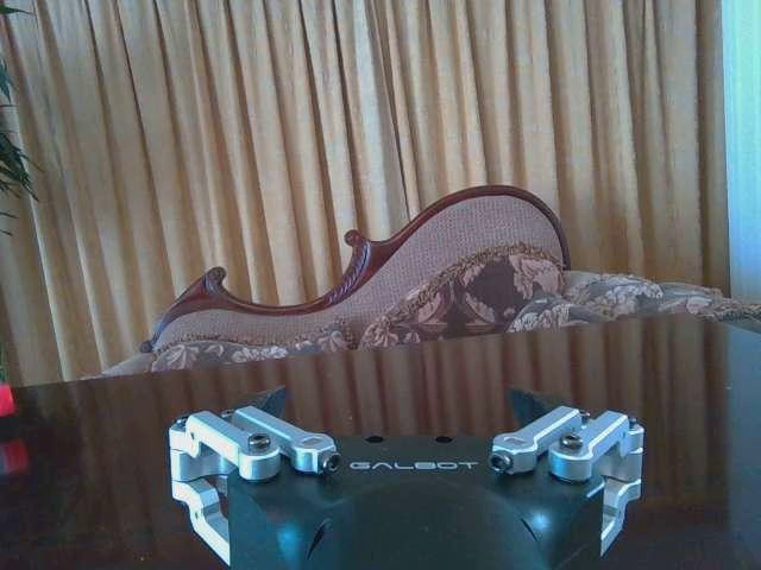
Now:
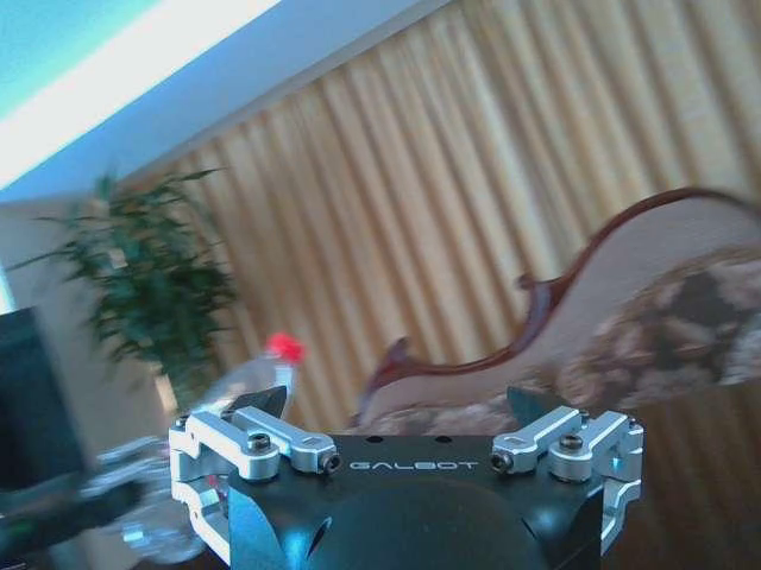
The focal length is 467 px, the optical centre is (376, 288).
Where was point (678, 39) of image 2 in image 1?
[537, 56]
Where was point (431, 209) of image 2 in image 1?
[281, 144]
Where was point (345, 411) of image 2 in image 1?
[142, 333]
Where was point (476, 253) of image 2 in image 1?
[317, 201]
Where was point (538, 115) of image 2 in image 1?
[406, 82]
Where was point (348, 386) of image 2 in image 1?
[152, 311]
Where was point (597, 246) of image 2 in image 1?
[426, 219]
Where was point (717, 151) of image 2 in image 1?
[541, 166]
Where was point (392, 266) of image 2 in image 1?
[228, 193]
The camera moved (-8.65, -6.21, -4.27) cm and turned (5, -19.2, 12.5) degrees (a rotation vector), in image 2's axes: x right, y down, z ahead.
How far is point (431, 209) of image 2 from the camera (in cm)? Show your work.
Match in image 1: (281, 144)
Lens distortion: small
Corrected for the turn = (281, 144) rotated by (-5, 19.2, -12.5) degrees = (415, 196)
Shift in x = 415 - 431 = -16 px
Pixels from centre = 415 - 376 = 39 px
Depth = (focal length * move right - pixels from centre * move ahead) / shift = (467 * (-8.65) - 39 * (-4.27)) / (-16) = (-4039.55 - (-166.53)) / (-16) = -3873.02 / (-16) = 242.1 cm
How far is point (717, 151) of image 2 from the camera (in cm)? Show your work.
Match in image 1: (541, 166)
Lens distortion: small
Corrected for the turn = (541, 166) rotated by (-5, 19.2, -12.5) degrees = (706, 133)
Shift in y = 133 - 151 = -18 px
Pixels from centre = 133 - 288 = -155 px
Depth = (focal length * move down - pixels from centre * move ahead) / shift = (467 * (-6.21) - (-155) * (-4.27)) / (-18) = (-2900.07 - 661.85) / (-18) = -3561.92 / (-18) = 197.9 cm
